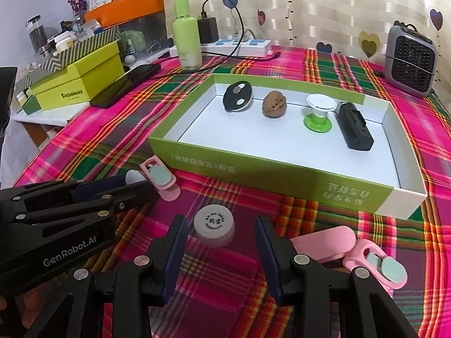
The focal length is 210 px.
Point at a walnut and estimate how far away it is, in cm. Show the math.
Pixel: (274, 105)
Endpoints: (274, 90), (274, 118)
Span in the image = 118 - 90 = 28 px
Actual span ~ 3.1 cm
Distance = focal length * actual span / span in the image = 210 * 3.1 / 28 = 23.2 cm
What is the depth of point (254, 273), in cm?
12.2
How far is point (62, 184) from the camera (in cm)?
13.9
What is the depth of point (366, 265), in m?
0.093
